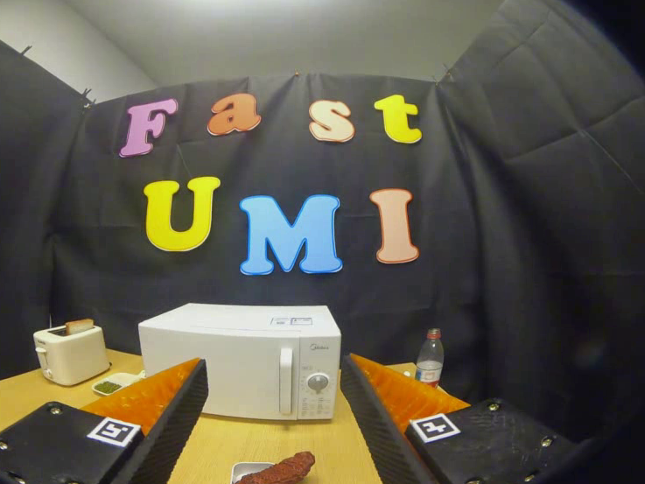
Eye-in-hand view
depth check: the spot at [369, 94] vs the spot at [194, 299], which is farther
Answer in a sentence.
From the camera's viewpoint, the farther of the spot at [369, 94] and the spot at [194, 299] is the spot at [369, 94].
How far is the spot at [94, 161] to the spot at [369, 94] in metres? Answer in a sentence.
The distance separating the spot at [94, 161] and the spot at [369, 94] is roughly 1.265 m.
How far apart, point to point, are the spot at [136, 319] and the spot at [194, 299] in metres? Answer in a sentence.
The segment joining the spot at [136, 319] and the spot at [194, 299] has a length of 0.254 m.
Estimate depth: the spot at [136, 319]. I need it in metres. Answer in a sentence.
Measured from the camera, the spot at [136, 319] is 0.836 m away.
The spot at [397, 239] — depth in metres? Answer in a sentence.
Seen from the camera, the spot at [397, 239] lies at a depth of 0.995 m.
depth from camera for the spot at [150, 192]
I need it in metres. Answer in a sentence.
The spot at [150, 192] lies at roughly 0.923 m from the camera.
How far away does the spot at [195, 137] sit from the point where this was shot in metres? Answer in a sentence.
The camera is separated from the spot at [195, 137] by 0.987 m.
